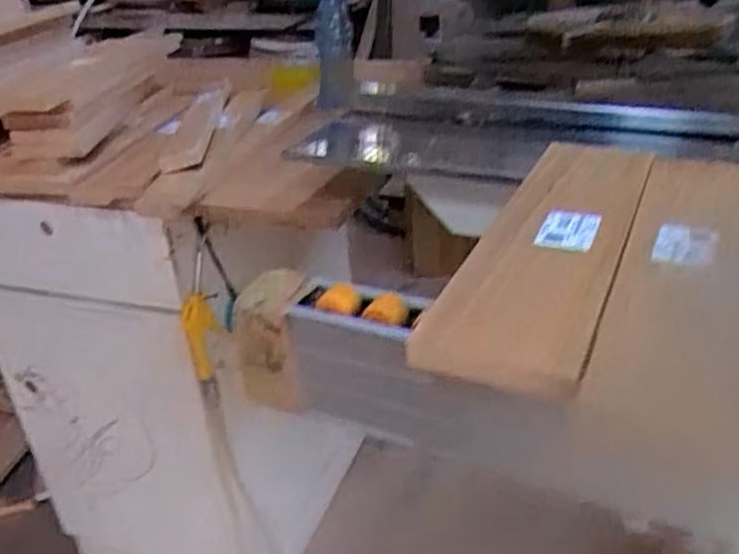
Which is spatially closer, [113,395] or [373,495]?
[113,395]

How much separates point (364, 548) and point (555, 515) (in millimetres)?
357

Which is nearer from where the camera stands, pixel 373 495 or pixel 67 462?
pixel 67 462

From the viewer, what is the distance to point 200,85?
4.349ft

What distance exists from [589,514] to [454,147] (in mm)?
738

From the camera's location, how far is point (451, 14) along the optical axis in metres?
2.111

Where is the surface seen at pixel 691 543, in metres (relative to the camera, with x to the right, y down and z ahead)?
(0.306, 0.254, 0.678)

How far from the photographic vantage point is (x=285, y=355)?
1.722 feet

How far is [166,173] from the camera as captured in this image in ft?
2.838

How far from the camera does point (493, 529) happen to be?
128.6cm

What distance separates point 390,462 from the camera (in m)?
1.410

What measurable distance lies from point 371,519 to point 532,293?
1.011 m

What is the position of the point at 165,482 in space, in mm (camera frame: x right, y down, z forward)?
(-332, 334, 1155)

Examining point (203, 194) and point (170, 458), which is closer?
point (203, 194)

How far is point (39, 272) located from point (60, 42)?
1.347 ft

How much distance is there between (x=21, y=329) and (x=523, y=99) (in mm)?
807

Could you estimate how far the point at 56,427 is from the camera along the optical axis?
115.9cm

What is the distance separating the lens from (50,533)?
147.1 cm

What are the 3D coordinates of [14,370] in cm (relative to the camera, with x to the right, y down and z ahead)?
(-56.7, 14.9, 113.7)

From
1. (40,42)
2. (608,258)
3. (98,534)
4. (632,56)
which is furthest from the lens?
(98,534)

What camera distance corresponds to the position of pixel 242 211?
0.876 metres

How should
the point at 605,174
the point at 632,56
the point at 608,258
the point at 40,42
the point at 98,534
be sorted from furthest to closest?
the point at 98,534 > the point at 40,42 > the point at 632,56 > the point at 605,174 > the point at 608,258

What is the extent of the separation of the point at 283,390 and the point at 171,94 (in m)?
0.943
